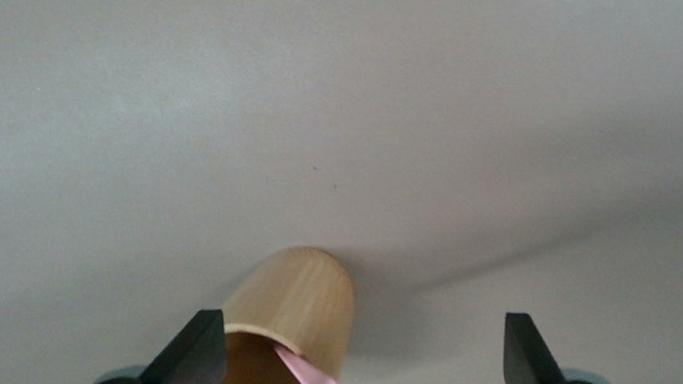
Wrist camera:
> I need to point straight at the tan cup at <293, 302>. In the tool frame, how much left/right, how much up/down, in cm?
Move the gripper 4.7 cm left and 3.7 cm down.
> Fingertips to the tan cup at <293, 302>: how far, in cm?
Looks like 11.5 cm.
